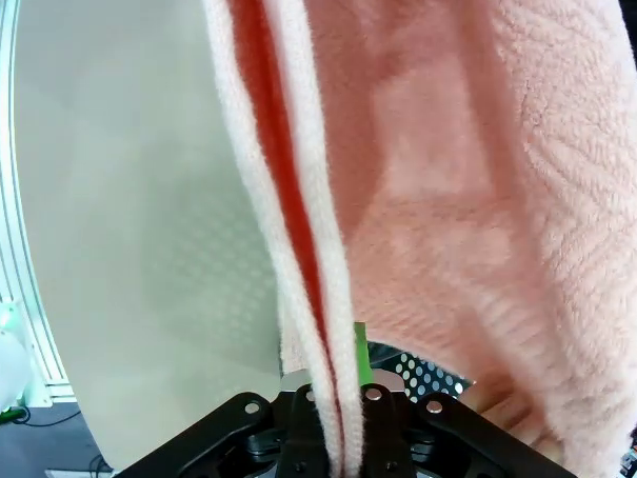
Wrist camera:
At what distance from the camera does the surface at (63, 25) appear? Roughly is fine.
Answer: Approximately 37 centimeters.
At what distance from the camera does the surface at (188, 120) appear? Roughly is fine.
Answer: Approximately 46 centimeters.
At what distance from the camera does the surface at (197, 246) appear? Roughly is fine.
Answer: Approximately 50 centimeters.
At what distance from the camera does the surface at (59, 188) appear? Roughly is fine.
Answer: Approximately 43 centimeters.
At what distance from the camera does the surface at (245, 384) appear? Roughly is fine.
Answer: Approximately 57 centimeters.
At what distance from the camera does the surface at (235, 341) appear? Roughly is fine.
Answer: Approximately 55 centimeters.
